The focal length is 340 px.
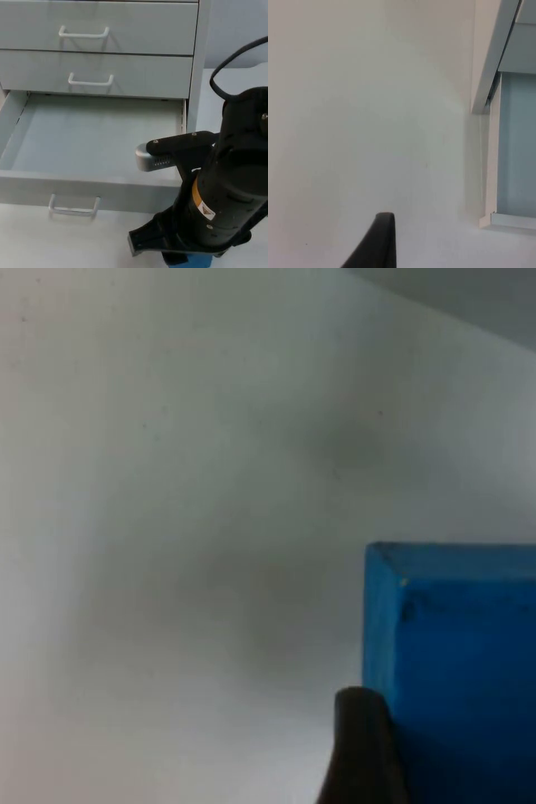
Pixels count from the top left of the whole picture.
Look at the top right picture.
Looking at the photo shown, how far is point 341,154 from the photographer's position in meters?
0.463

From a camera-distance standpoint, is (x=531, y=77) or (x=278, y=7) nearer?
(x=531, y=77)

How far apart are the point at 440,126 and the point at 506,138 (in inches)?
3.53

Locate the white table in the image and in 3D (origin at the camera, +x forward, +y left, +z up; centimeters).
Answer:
[335,140], at (47.3, 9.2, -0.9)

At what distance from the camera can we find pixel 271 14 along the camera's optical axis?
1.920 feet

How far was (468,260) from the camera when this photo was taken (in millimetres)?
395

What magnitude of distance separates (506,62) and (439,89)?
0.144 meters

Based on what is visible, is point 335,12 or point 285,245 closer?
point 285,245

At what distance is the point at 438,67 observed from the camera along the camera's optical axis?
52.1 cm

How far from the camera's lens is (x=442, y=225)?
41.4 cm

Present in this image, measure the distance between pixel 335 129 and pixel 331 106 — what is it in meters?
0.039

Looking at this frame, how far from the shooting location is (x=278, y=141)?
476 millimetres

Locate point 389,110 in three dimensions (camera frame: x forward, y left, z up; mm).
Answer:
(491, 17, 34)

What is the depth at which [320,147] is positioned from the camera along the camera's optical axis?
1.541ft

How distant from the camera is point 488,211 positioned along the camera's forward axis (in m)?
0.404

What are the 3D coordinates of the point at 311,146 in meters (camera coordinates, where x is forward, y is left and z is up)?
(0.471, 0.124, -0.017)

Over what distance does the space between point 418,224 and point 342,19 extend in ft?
1.173

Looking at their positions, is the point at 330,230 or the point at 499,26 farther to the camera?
the point at 330,230
